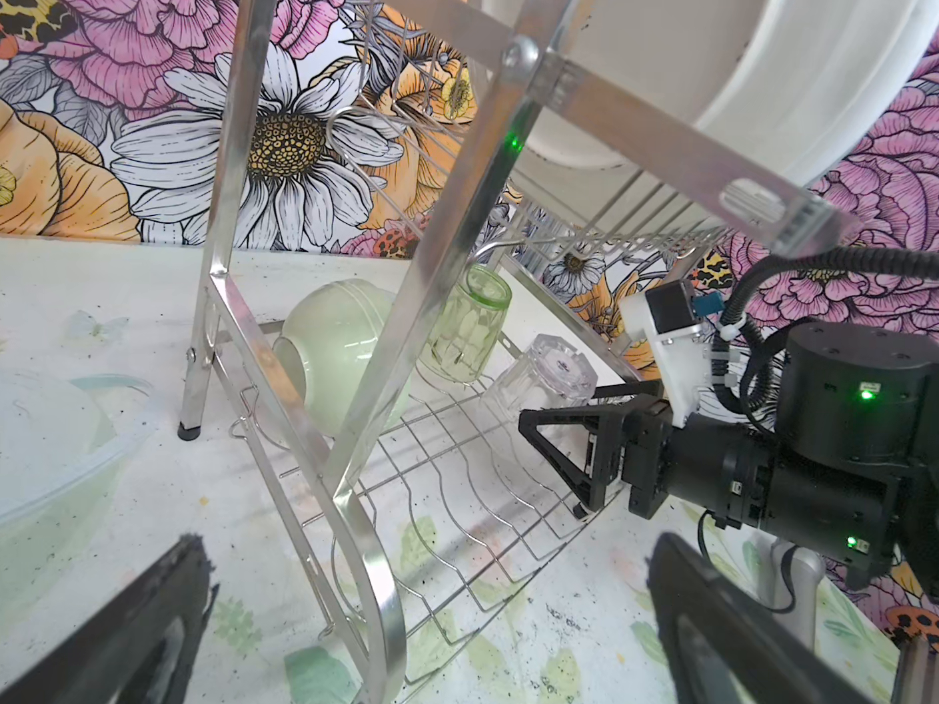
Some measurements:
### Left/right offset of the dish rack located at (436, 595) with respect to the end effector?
Right by 7 millimetres.

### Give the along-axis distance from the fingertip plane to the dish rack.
~152 millimetres.

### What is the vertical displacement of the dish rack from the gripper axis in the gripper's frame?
Down by 249 millimetres.

